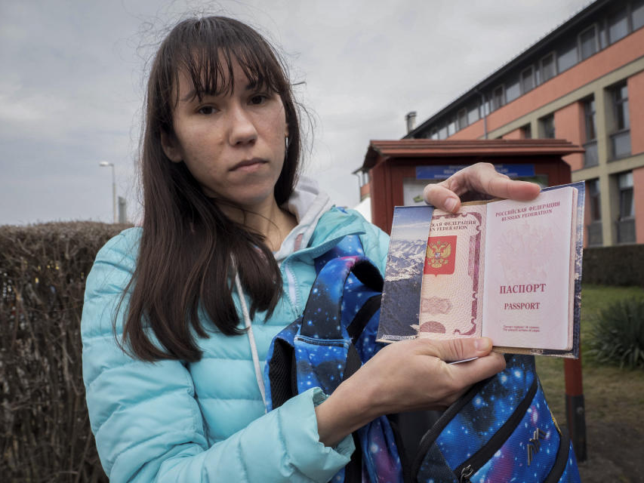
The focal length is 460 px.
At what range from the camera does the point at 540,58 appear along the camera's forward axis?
20578 millimetres

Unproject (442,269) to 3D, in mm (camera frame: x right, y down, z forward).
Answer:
(277, 63, 1050)

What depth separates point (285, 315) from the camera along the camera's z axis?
121 cm

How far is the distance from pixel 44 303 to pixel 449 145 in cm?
284

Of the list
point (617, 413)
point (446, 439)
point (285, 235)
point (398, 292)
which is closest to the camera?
point (446, 439)

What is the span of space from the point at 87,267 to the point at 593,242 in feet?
64.2

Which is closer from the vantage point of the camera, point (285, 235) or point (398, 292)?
point (398, 292)

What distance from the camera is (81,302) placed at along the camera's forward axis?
10.3 feet

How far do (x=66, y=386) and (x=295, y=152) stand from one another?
2.52 meters

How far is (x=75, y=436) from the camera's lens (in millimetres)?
3156

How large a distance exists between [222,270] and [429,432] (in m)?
0.64

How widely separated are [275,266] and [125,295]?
1.25ft

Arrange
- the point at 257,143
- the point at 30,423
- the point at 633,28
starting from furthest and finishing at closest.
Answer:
the point at 633,28, the point at 30,423, the point at 257,143

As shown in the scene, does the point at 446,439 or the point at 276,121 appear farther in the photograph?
the point at 276,121

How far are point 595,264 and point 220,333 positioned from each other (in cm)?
1787

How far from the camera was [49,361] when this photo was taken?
3.12 m

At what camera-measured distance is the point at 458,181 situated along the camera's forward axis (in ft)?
4.03

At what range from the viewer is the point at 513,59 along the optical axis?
69.9 ft

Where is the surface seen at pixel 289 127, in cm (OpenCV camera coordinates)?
(-11, -40, 160)

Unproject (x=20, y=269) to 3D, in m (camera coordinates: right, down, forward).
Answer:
(-1.92, 0.18, 3.00)

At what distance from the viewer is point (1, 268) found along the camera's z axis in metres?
2.99

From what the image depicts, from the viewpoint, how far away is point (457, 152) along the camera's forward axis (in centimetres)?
294

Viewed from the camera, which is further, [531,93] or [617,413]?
[531,93]
